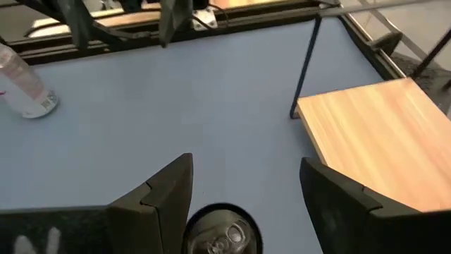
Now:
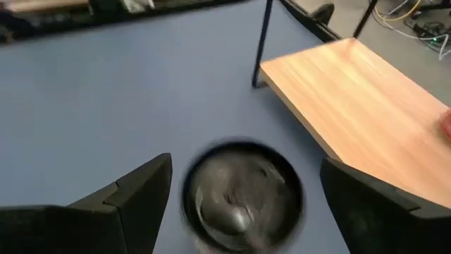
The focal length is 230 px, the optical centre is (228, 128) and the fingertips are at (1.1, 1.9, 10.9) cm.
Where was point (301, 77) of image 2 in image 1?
[335, 118]
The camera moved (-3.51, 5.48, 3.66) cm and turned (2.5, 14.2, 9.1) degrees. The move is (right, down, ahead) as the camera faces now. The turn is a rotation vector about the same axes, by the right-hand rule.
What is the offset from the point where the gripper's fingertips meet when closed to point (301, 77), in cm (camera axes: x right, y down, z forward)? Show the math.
Match in image 1: (335, 118)
Lens distortion: small
With the camera's turn undone = (335, 118) rotated by (-2.5, -14.2, -9.1) degrees = (270, 117)
Parallax in y = 117 - 77 = 40 px
Pixels from centre = 117 - 128 = -11 px
Depth = (focal length * move down - pixels from centre * move ahead) / parallax = (230 * 5.48 - (-11) * 3.66) / 40 = (1260.4 - (-40.26)) / 40 = 1300.66 / 40 = 32.5 cm
Right of the camera = (x - centre x) * depth / focal length = (301 - 228) * 32.5 / 230 = 10.3 cm
Down from the camera = (y - centre y) * depth / focal length = (77 - 128) * 32.5 / 230 = -7.2 cm
From the fingertips = (right, down, depth) - fingertips = (10.3, -7.2, 32.5) - (1.1, 1.9, 10.9) = (9.2, -9.1, 21.6) cm
Between the fingers? no
